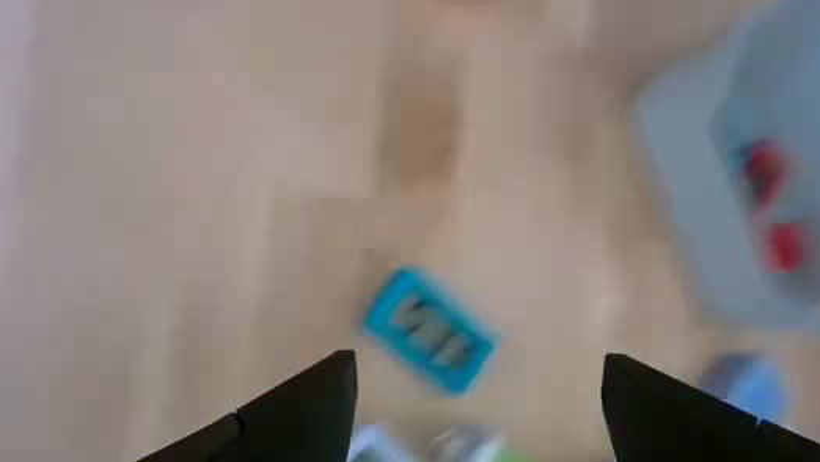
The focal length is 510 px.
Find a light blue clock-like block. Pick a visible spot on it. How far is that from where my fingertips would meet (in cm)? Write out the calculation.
Where the fingertips would meet: at (477, 374), depth ≈ 11.0 cm
Light blue clock-like block: at (426, 329), depth ≈ 26.0 cm
Forward = object depth - fingertip depth = 26.0 - 11.0 = 15.0 cm
Right of the fingertips ≈ -1.2 cm
Down from the fingertips ≈ 0.3 cm
Total distance = √(forward² + right² + down²) = √(15.0² + (-1.2)² + 0.3²) = 15.1 cm
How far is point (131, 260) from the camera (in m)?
0.207
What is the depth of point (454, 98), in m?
0.287
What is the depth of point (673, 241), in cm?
36.1
